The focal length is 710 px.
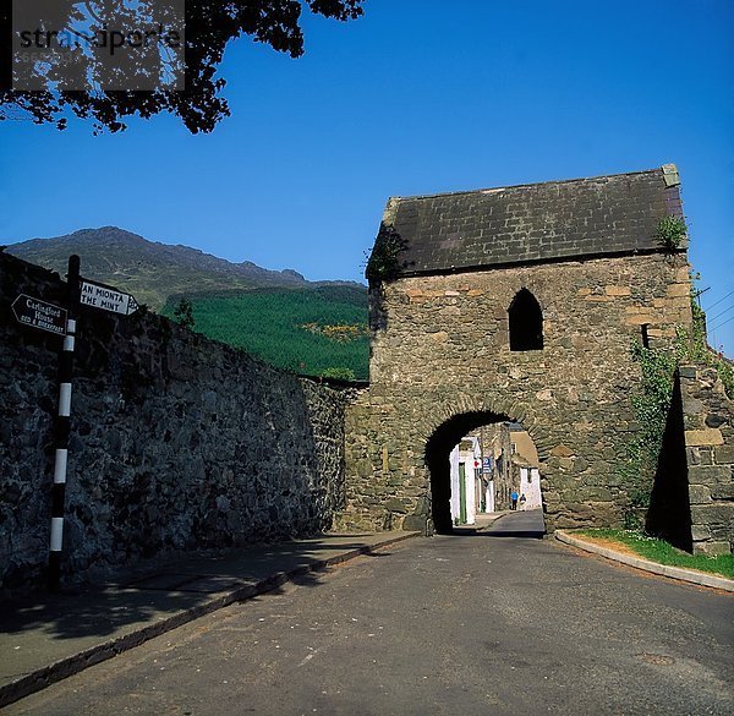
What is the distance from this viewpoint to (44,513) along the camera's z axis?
7.13 meters

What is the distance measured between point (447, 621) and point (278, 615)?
156 centimetres

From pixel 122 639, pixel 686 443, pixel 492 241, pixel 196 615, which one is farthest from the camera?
pixel 492 241

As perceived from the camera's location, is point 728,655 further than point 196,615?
No

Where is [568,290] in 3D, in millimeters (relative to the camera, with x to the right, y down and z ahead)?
(4615, -1543, 16312)

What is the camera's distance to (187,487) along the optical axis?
997 cm

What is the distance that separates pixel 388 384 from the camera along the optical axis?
17.2 m

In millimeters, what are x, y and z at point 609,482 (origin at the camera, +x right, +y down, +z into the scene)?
(5246, 2695, 15367)

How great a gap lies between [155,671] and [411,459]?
40.2 feet

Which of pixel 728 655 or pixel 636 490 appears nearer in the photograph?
pixel 728 655

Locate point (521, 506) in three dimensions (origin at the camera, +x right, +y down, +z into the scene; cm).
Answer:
(1283, 1227, 5897)

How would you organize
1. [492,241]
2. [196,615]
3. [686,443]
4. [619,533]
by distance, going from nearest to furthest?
1. [196,615]
2. [686,443]
3. [619,533]
4. [492,241]

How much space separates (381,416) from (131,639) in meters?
12.0

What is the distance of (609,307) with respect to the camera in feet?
52.5

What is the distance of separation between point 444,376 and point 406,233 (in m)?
4.17

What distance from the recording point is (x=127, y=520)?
338 inches

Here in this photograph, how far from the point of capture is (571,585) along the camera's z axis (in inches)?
338

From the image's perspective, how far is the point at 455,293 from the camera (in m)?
17.1

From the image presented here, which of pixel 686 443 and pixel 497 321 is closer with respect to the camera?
pixel 686 443

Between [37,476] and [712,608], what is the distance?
6.91m

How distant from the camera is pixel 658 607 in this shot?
7164mm

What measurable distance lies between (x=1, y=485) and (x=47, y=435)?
2.48 ft

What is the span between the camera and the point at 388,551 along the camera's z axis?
12711 millimetres
